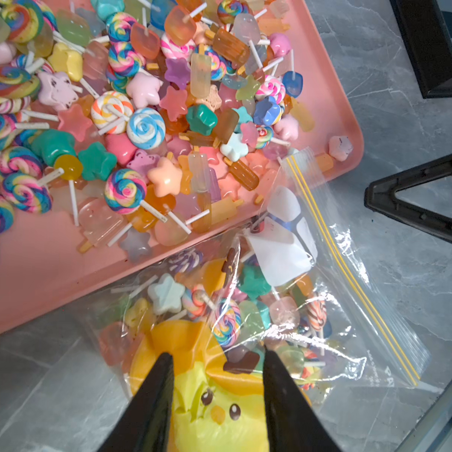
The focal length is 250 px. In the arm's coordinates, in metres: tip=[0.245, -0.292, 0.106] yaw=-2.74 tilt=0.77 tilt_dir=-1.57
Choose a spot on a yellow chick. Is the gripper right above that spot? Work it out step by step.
Yellow chick: pixel (218, 407)
Spot straight below the gripper: (195, 345)
Gap right in the picture ≈ 0.012 m
Gap up in the picture ≈ -0.028 m
Picture right, in the arm's axes = (cos(yaw), sin(yaw)) = (cos(-2.74), sin(-2.74)) = (-0.920, -0.391)
Picture up, in the arm's axes = (-sin(yaw), cos(yaw)) = (0.391, -0.920)
Move = gap right × picture right + gap up × picture up = 0.012 × (-0.920, -0.391) + (-0.028) × (0.391, -0.920) = (-0.022, 0.021) m
New position = tip + move = (0.245, -0.292) + (-0.022, 0.021) = (0.223, -0.271) m
Length of the move = √((-0.022)² + 0.021²) = 0.030 m
Lined up (within 0.02 m)? 0.030 ≥ 0.02, so no
